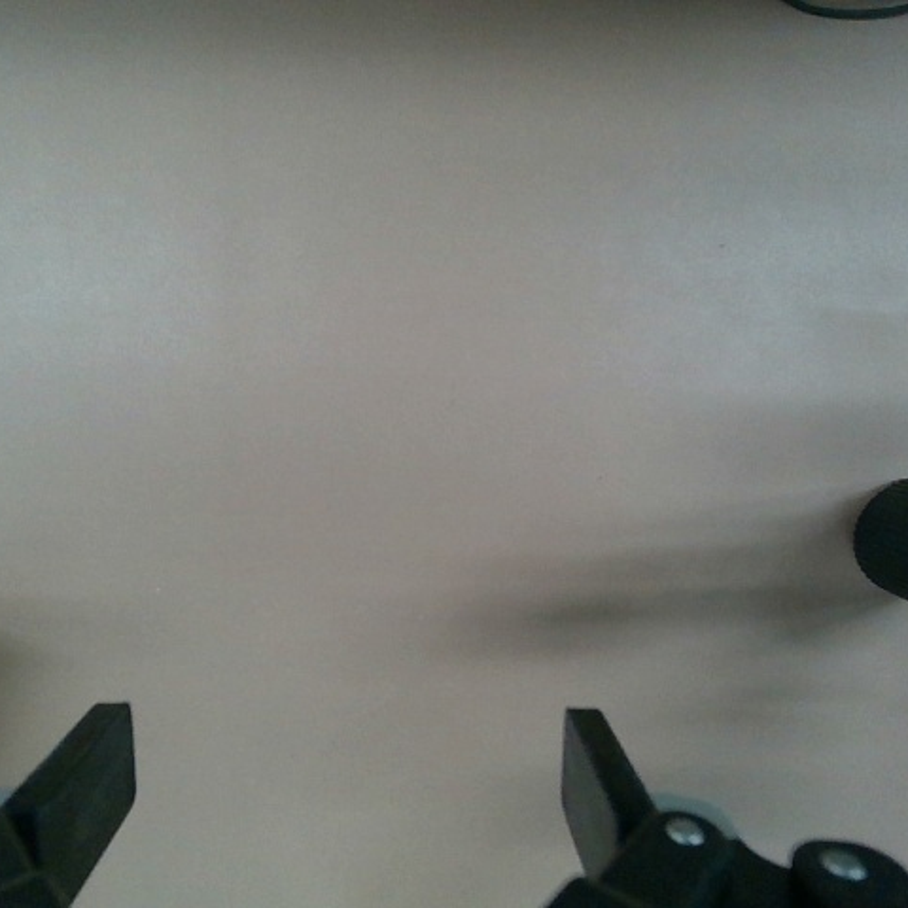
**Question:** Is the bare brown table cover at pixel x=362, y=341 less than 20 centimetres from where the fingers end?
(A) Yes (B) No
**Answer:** B

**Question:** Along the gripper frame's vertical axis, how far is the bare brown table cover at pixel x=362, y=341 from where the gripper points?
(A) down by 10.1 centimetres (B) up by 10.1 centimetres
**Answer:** B

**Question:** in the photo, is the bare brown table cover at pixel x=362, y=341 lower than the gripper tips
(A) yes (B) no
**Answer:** B

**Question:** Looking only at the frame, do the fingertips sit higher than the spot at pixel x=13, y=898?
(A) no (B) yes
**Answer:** B

